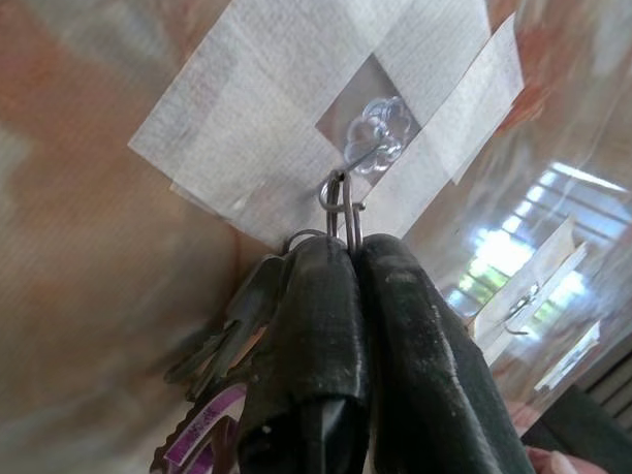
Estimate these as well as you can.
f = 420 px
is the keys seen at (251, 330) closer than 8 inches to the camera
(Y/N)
Y
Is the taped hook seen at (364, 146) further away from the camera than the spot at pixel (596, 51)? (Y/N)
N
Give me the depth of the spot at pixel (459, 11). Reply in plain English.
The spot at pixel (459, 11) appears at a camera distance of 10.7 centimetres.
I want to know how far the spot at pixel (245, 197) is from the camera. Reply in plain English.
The depth of the spot at pixel (245, 197) is 10.0 centimetres.
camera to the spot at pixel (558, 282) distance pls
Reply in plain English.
The distance from the camera to the spot at pixel (558, 282) is 29.4 centimetres.
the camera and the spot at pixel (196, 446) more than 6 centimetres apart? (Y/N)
Y
